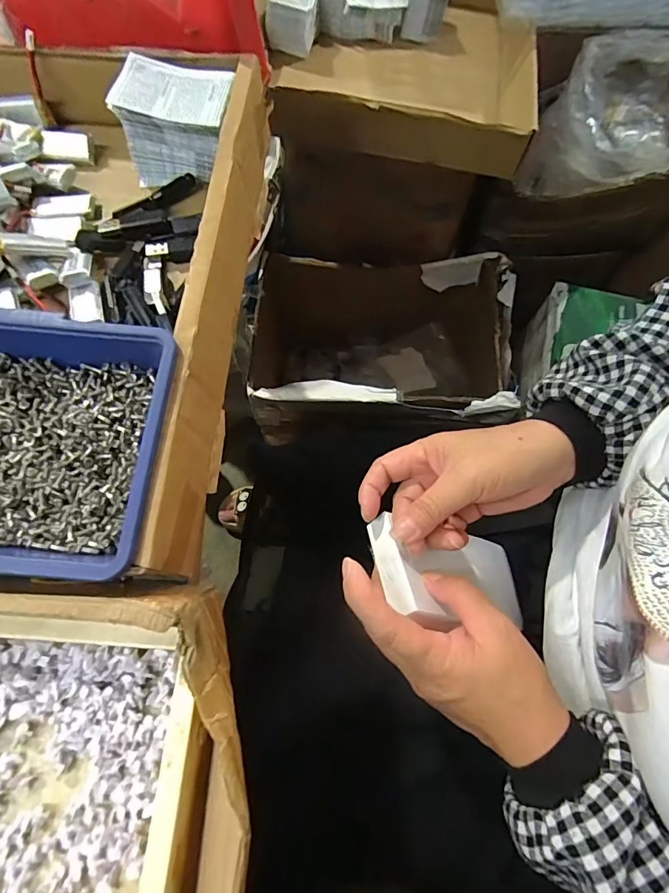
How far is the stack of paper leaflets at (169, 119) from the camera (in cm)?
31.4
